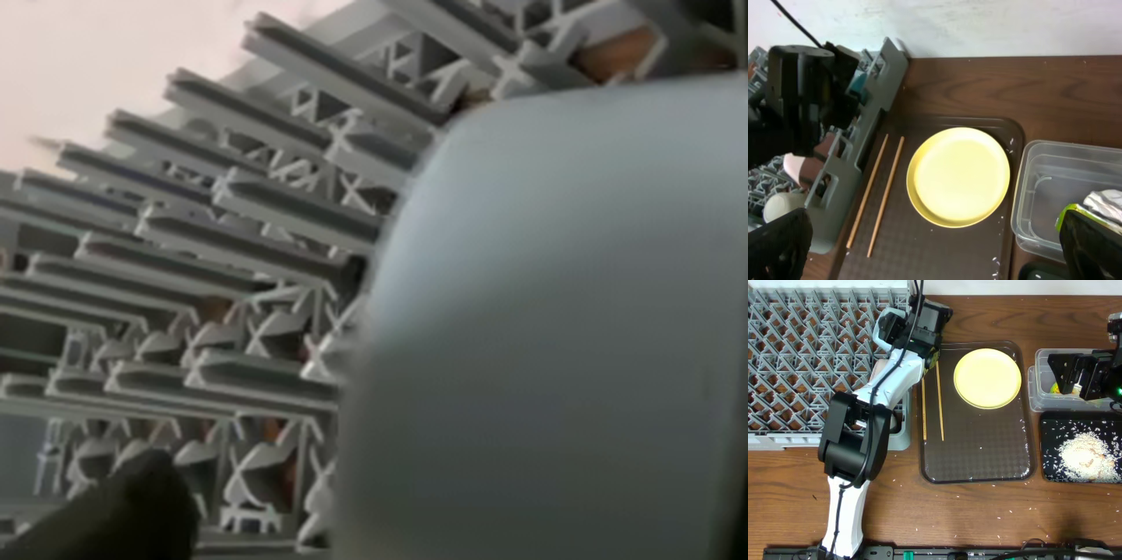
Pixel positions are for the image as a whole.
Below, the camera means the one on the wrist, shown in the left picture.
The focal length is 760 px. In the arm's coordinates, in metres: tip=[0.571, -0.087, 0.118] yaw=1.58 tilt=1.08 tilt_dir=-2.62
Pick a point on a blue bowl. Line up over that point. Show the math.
Blue bowl: at (573, 385)
Spot straight below the gripper: (410, 492)
Gap right in the image ≈ 0.029 m
Gap up in the image ≈ 0.009 m
Image right, in the arm's axes = (cos(yaw), sin(yaw)) = (cos(1.58), sin(1.58)) = (-0.009, 1.000)
Image up, in the arm's axes = (-sin(yaw), cos(yaw)) = (-1.000, -0.009)
Move = gap right × image right + gap up × image up = 0.029 × (-0.009, 1.000) + 0.009 × (-1.000, -0.009) = (-0.009, 0.029) m
Target = tip + move = (0.571, -0.087) + (-0.009, 0.029) = (0.562, -0.058) m
Distance to move = √((-0.009)² + 0.029²) = 0.030 m
Lined up to begin with (within 0.02 m)? 0.030 ≥ 0.02, so no
